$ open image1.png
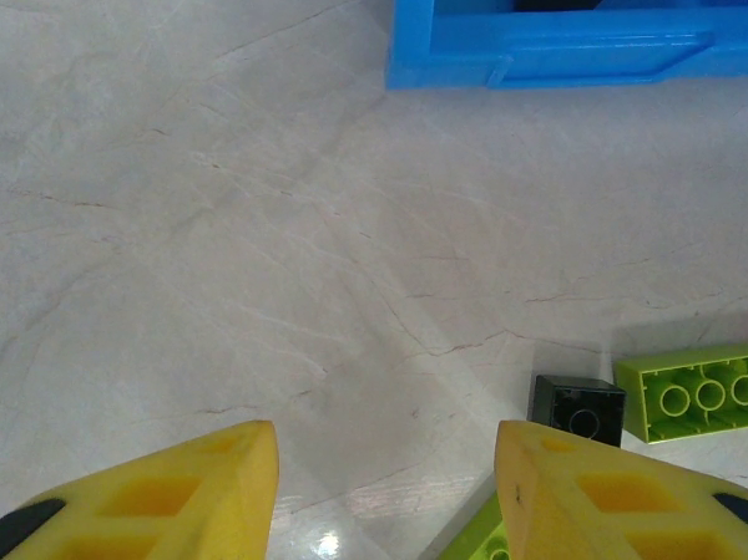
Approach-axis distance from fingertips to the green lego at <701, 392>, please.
9.8 centimeters

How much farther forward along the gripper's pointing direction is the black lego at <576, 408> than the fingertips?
8.6 centimeters

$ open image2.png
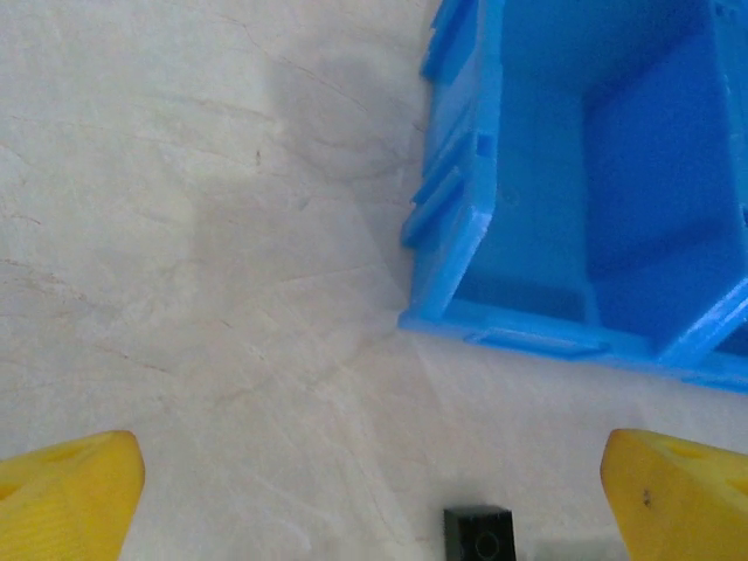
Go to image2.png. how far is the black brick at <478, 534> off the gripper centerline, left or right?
right 5.8 centimeters

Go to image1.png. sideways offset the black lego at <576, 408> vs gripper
right 8.0 centimeters

